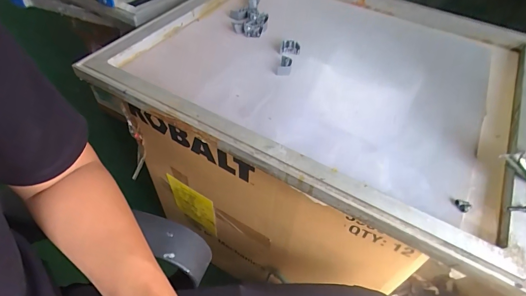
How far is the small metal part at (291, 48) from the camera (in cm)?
61.8
